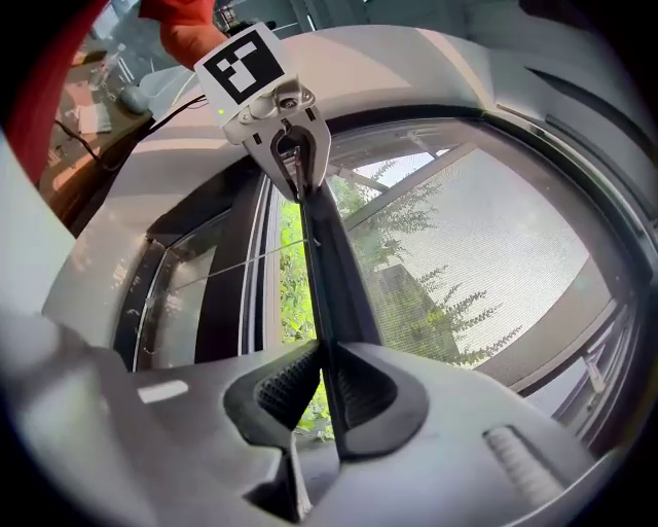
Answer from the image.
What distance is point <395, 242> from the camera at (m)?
It's 0.469 m away.
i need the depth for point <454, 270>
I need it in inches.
Around 13.2 in.
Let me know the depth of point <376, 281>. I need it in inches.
It's about 18.5 in away.
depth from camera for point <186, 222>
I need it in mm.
465 mm from the camera.
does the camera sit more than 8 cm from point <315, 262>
Yes
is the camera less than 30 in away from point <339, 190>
Yes
